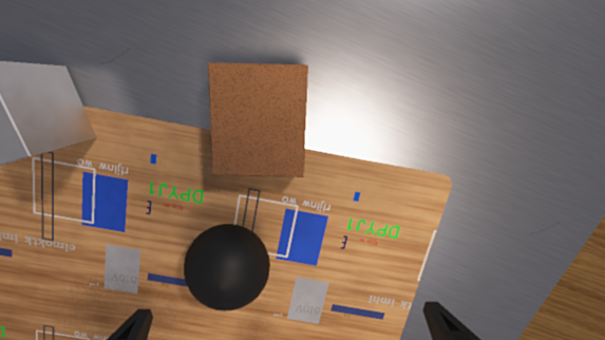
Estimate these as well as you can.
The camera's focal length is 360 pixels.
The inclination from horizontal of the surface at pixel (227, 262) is 35°.
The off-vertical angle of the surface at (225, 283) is 80°.
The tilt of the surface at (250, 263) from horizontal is 50°.
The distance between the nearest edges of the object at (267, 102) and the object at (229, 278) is 1.6 in.
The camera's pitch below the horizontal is 77°.
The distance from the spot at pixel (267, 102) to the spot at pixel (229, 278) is 4.8 in.
